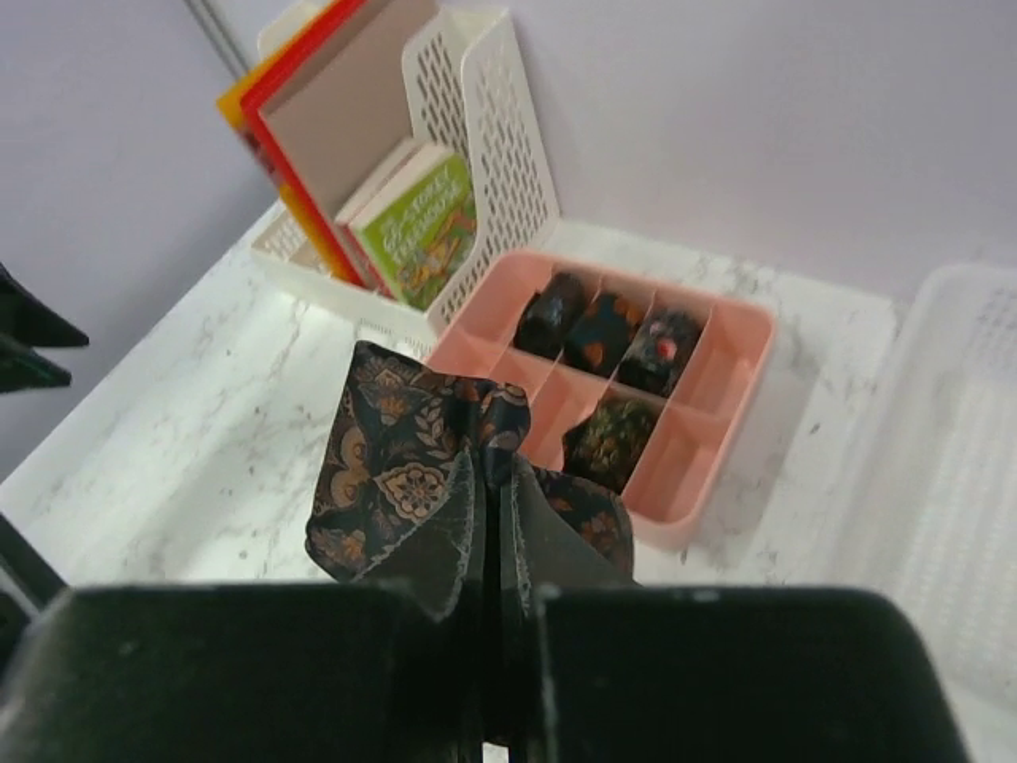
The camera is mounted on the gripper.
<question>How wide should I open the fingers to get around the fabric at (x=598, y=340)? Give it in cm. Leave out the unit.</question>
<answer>5.1</answer>
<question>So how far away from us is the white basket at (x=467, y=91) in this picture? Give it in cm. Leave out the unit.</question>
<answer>60.0</answer>
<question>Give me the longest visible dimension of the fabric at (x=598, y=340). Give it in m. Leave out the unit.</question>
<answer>0.081</answer>
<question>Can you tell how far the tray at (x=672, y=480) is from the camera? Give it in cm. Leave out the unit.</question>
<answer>58.4</answer>
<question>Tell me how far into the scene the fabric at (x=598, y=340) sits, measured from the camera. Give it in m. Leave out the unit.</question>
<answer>0.590</answer>
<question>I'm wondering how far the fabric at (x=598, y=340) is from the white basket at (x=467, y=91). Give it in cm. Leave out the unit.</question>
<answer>27.3</answer>
